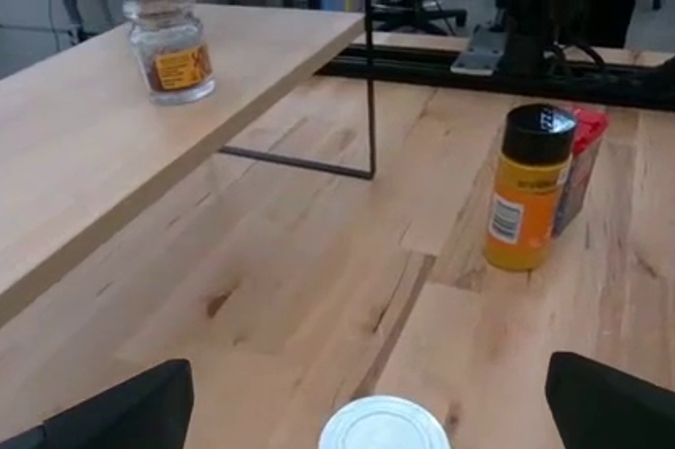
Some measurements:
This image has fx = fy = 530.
Prompt: Length of the straight line joining the dark lid at (540,125) and the jar at (167,36)?
Response: 0.228 metres

Prompt: Edge to edge, how wide is the dark lid?
Response: 0.041 metres

Prompt: Between the jar at (167,36) and the dark lid, which is further from where the shot was taken?
Response: The dark lid

